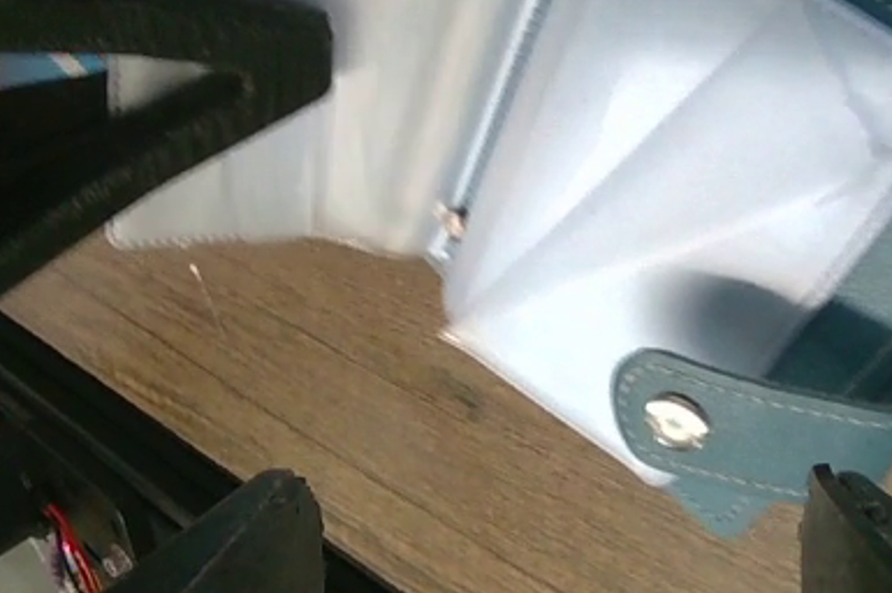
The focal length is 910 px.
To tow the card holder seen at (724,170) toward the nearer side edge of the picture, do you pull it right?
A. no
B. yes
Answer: B. yes
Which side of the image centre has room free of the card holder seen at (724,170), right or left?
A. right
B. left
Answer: B. left
